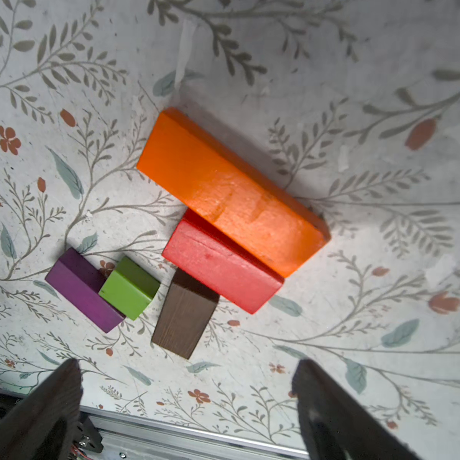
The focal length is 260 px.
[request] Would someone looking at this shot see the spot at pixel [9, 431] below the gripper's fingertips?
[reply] Yes.
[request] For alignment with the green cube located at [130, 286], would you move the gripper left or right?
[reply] Confirmed: left.
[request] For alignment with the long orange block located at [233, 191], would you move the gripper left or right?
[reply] Confirmed: right.
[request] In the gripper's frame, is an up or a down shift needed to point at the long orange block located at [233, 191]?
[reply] In the end effector's frame, pointing straight at the long orange block located at [233, 191] requires the gripper to move up.
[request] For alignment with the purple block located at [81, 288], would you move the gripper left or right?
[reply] Confirmed: left.
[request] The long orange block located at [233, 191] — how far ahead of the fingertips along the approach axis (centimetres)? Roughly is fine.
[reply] About 5 cm.
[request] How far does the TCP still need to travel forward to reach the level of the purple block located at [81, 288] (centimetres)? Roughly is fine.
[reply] 8 cm ahead.
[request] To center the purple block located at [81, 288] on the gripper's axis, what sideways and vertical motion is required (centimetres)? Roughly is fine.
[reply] To center the purple block located at [81, 288] on the tool axis, the gripper moves 8 cm to the left and 3 cm down.
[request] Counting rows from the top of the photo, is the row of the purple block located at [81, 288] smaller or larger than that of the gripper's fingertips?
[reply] The row number is smaller for the purple block located at [81, 288].
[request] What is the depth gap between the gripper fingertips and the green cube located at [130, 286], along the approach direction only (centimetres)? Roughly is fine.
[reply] The green cube located at [130, 286] is 7 cm ahead.
